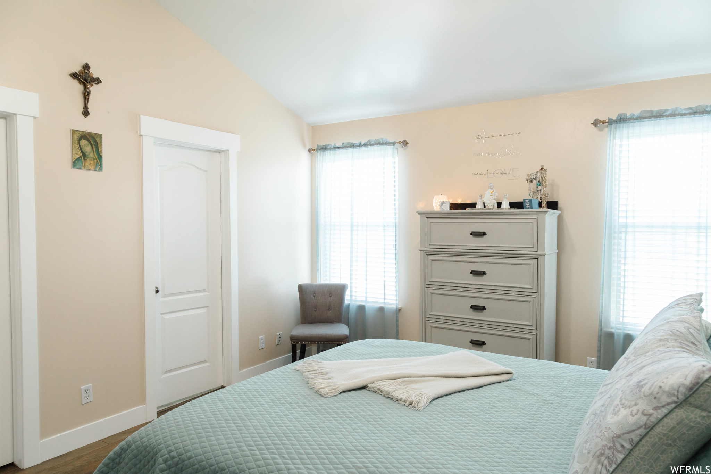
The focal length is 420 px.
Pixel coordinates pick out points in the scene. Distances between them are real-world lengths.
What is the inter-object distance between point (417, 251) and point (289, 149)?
5.14 ft

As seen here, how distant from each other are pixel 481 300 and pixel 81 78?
117 inches

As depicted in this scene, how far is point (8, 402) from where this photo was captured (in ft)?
7.50

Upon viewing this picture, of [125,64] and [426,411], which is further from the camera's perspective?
[125,64]

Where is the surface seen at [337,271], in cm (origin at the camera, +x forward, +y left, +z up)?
(421, 18, -34)

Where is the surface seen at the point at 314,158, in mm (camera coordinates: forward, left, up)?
(4375, 432, 821)

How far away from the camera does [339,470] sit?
107 cm

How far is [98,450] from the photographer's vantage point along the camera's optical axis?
2.47 m

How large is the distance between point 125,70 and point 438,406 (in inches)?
107

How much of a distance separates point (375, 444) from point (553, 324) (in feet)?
8.11

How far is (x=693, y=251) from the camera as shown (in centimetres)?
283

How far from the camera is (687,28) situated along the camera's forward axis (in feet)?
7.97

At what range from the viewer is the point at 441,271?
129 inches

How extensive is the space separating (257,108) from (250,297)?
1.64 m

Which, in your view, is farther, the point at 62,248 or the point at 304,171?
the point at 304,171

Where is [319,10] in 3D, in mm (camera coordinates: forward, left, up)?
(2682, 232, 1448)

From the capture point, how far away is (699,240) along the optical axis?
2812 mm

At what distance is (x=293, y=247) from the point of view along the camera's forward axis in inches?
162

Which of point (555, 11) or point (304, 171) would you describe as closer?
point (555, 11)

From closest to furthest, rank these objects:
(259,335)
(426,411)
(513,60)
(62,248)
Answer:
(426,411), (62,248), (513,60), (259,335)

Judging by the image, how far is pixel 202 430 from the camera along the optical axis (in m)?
1.28

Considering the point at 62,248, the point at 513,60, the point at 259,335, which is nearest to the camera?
the point at 62,248

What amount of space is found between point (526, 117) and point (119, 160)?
301 centimetres
